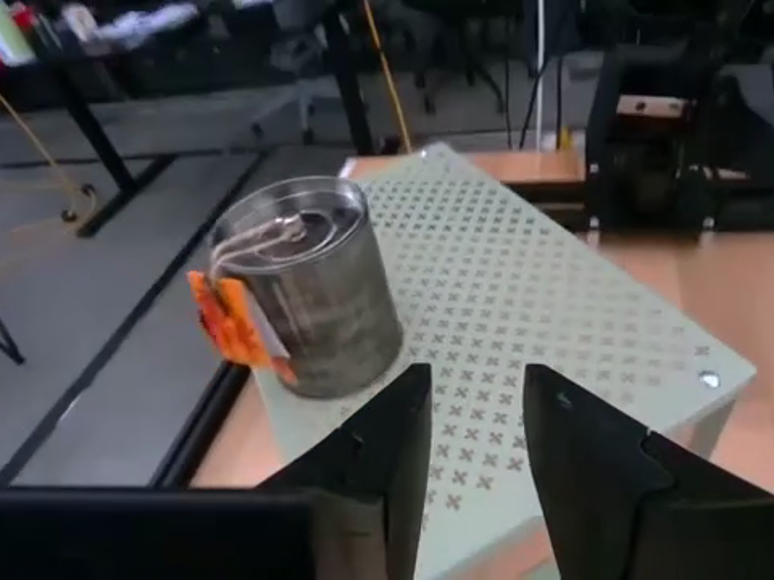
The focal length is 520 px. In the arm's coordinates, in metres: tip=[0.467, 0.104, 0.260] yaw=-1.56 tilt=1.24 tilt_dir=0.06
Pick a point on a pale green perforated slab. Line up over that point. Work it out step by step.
Pale green perforated slab: at (553, 306)
Spot straight below the gripper: below the image
Error right in the image: about 0.046 m
Error up in the image: about 0.156 m
Image right, in the arm's axes = (cos(yaw), sin(yaw)) = (cos(-1.56), sin(-1.56)) = (0.011, -1.000)
Image up, in the arm's axes = (-sin(yaw), cos(yaw)) = (1.000, 0.011)
Move = error right * image right + error up * image up = 0.046 * (0.011, -1.000) + 0.156 * (1.000, 0.011) = (0.157, -0.044) m
Target = tip + move = (0.467, 0.104) + (0.157, -0.044) = (0.624, 0.060) m
Length of the move = sqrt(0.157^2 + (-0.044)^2) = 0.163 m
Lined up already (within 0.02 m)? 0.163 >= 0.02, so no
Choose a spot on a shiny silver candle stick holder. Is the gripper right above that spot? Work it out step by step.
Shiny silver candle stick holder: at (310, 290)
Spot straight below the gripper: below the image
Error right in the image: about -0.069 m
Error up in the image: about 0.107 m
Image right, in the arm's axes = (cos(yaw), sin(yaw)) = (cos(-1.56), sin(-1.56)) = (0.011, -1.000)
Image up, in the arm's axes = (-sin(yaw), cos(yaw)) = (1.000, 0.011)
Move = error right * image right + error up * image up = -0.069 * (0.011, -1.000) + 0.107 * (1.000, 0.011) = (0.106, 0.070) m
Target = tip + move = (0.467, 0.104) + (0.106, 0.070) = (0.573, 0.174) m
Length of the move = sqrt(0.106^2 + 0.070^2) = 0.127 m
Lined up (within 0.02 m)? 0.127 >= 0.02, so no
